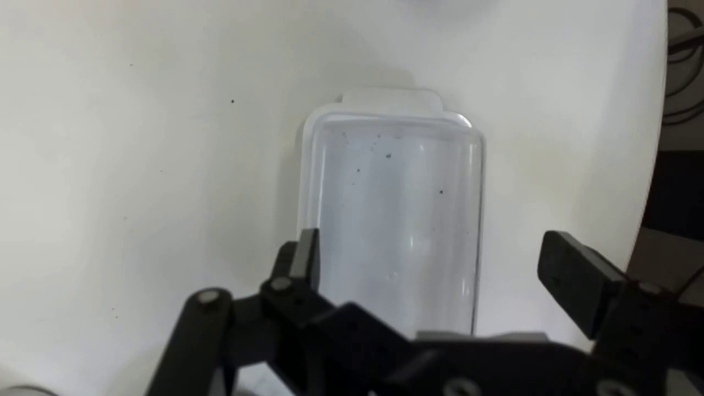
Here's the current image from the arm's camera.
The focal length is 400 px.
Query: As seen in the photo, which lies farther from the camera: pixel (320,377) or pixel (428,72)? Reply in plain English.
Result: Pixel (428,72) sits farther back.
Query: Would you say pixel (677,356) is behind pixel (636,98), depth-wise, from the camera's view?
Result: no
Query: Distance of pixel (465,188) from the lens? Reply in plain English.
Result: It's roughly 0.256 m from the lens.
Query: Can you tell how far pixel (559,84) is from the camera? Reply in plain English.
Result: 0.251 m from the camera.
Query: Does pixel (212,108) fall at a range of less than 0.4 m from the camera?
Result: yes
